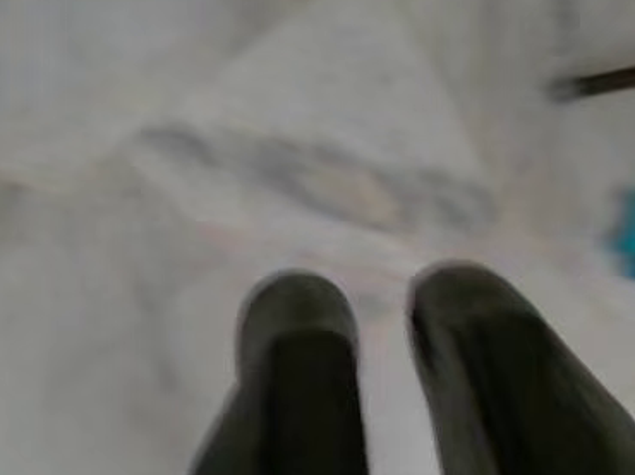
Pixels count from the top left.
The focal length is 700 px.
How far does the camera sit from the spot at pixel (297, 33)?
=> roughly 84.1 cm
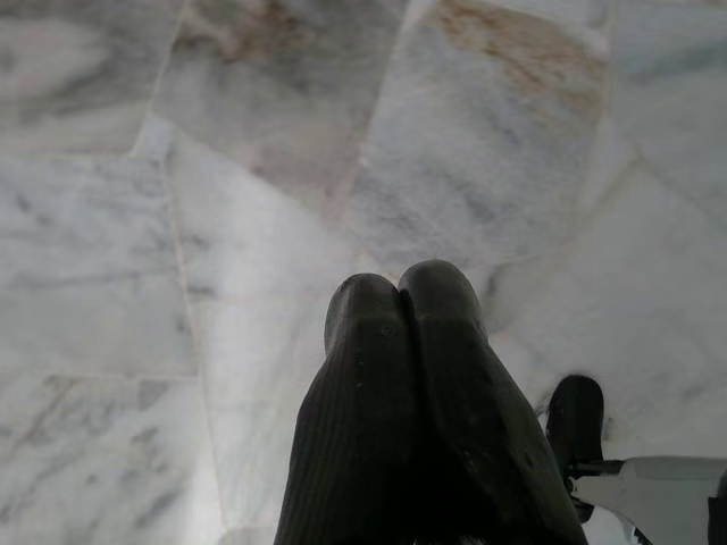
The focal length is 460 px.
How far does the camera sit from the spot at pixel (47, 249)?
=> roughly 65.2 cm
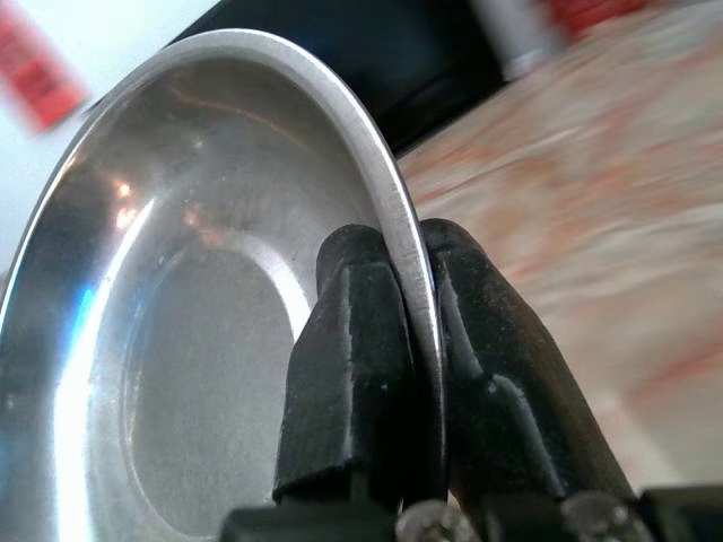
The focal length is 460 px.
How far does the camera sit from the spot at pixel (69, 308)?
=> roughly 18.3 cm
